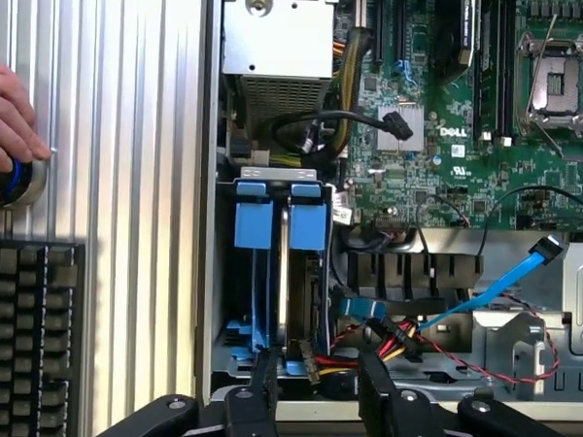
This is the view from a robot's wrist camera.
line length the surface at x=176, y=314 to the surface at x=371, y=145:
0.25 m
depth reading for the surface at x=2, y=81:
0.32 m
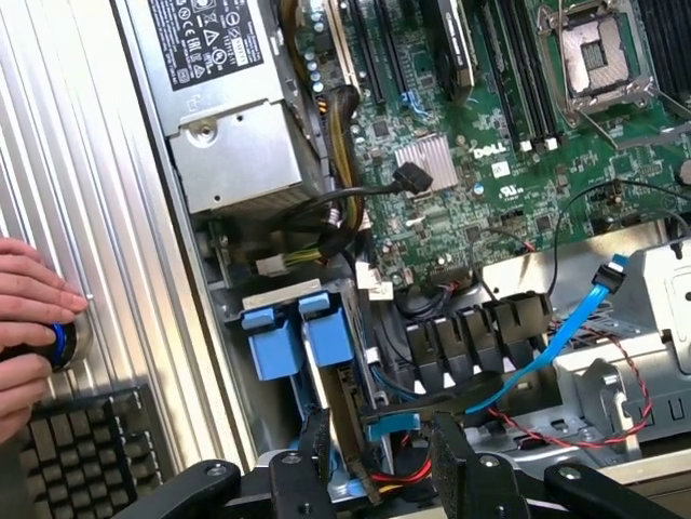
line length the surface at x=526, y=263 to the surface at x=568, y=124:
0.12 m
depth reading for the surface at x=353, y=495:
0.24 m
